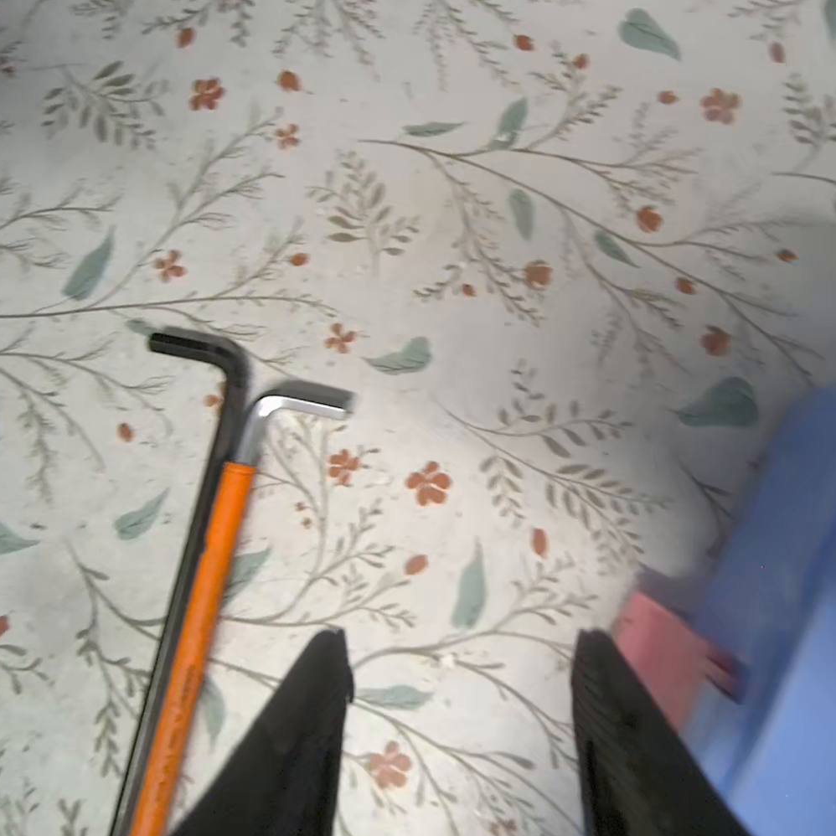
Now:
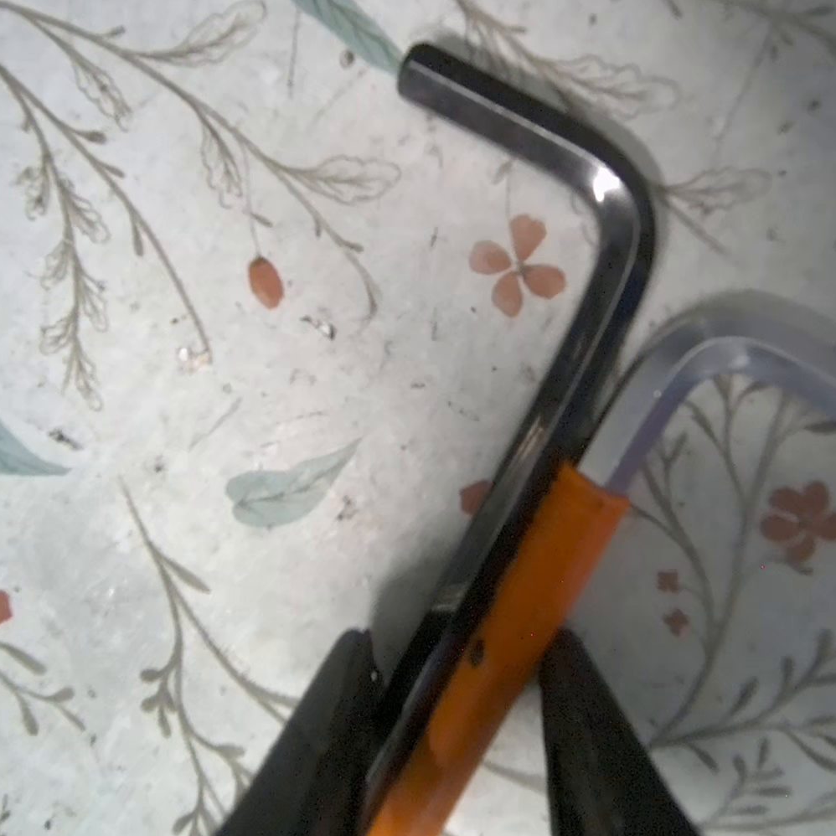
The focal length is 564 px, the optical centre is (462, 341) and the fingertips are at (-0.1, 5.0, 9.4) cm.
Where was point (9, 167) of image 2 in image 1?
[14, 414]
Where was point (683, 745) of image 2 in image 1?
[321, 578]
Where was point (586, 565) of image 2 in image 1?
[245, 501]
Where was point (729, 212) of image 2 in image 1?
[291, 363]
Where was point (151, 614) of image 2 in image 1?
[80, 601]
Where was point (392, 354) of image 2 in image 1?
[180, 447]
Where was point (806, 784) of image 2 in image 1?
[372, 578]
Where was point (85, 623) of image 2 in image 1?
[48, 618]
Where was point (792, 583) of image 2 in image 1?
[345, 492]
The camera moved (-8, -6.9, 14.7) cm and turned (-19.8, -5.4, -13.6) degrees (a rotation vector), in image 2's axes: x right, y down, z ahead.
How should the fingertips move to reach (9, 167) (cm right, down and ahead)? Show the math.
Match in image 1: (14, 414)
Lens distortion: small
With the camera's turn undone = (14, 414) rotated by (19.8, 5.4, 13.6) degrees = (95, 120)
Parallax in x = 95 − 9 = 86 px
Pixels from centre = 95 − 462 = -367 px
Depth = (focal length × move right − pixels from centre × move ahead) ÷ parallax = (564 × (-8) − (-367) × 14.7) ÷ 86 = (-4512 − (-5394.9)) ÷ 86 = 882.9 ÷ 86 = 10.3 cm
Right of the camera = (x − centre x) × depth ÷ focal length = (9 − 462) × 10.3 ÷ 564 = -8.3 cm
Down from the camera = (y − centre y) × depth ÷ focal length = (167 − 341) × 10.3 ÷ 564 = -3.2 cm
From the fingertips = (right, down, depth) − fingertips = (-8.3, -3.2, 10.3) − (-0.1, 5.0, 9.4) = (-8.2, -8.2, 0.9) cm
Between the fingers? no
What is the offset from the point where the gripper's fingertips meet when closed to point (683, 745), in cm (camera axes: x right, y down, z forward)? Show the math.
Match in image 1: (321, 578)
Lens distortion: small
With the camera's turn undone = (321, 578) rotated by (19.8, 5.4, 13.6) degrees = (359, 340)
Parallax in y = 340 − 745 = -405 px
Pixels from centre = 340 − 341 = -1 px
Depth = (focal length × move down − pixels from centre × move ahead) ÷ parallax = (564 × (-6.9) − (-1) × 14.7) ÷ (-405) = (-3891.6 − (-14.7)) ÷ (-405) = -3876.9 ÷ (-405) = 9.6 cm
Right of the camera ≈ 3.8 cm
Down from the camera ≈ 6.4 cm
From the fingertips = (right, down, depth) − fingertips = (3.8, 6.4, 9.6) − (-0.1, 5.0, 9.4) = (3.9, 1.4, 0.2) cm
Between the fingers? maybe
